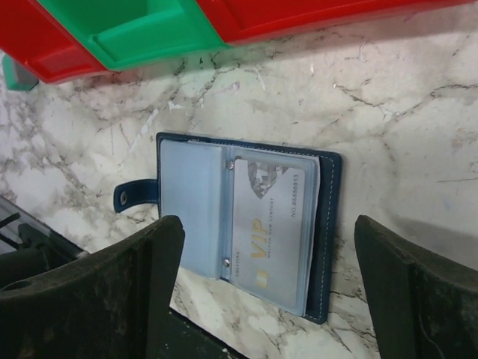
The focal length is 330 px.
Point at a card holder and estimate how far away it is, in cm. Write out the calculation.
Location: (192, 189)
Endpoints: (217, 278), (234, 141)
Apparent span = √((234 − 217)² + (278 − 141)²) = 138 px
Actual span ≈ 10.0 cm
Distance from the camera = focal length × actual span / apparent span = 330 × 10.0 / 138 = 23.9 cm
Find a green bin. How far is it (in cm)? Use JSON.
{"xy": [135, 33], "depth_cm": 20.1}
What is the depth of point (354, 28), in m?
0.165
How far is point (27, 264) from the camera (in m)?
0.396
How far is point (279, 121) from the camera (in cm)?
19.9
